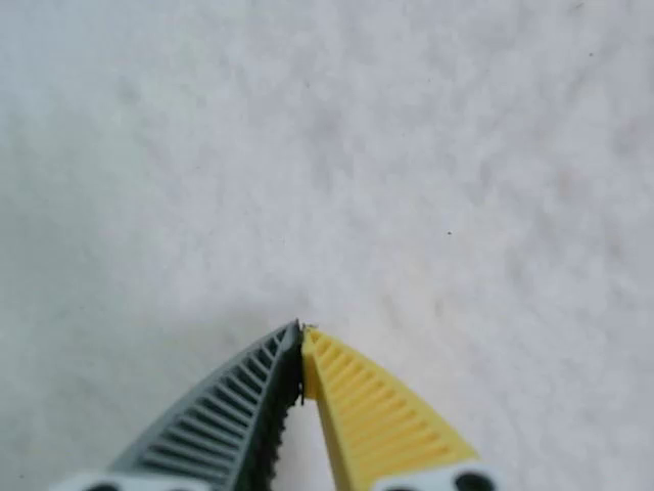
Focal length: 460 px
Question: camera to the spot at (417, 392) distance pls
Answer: 5.5 inches

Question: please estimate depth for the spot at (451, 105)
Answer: 6.2 inches

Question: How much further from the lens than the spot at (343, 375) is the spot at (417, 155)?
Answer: 1.8 inches

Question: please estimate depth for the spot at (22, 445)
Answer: 5.7 inches

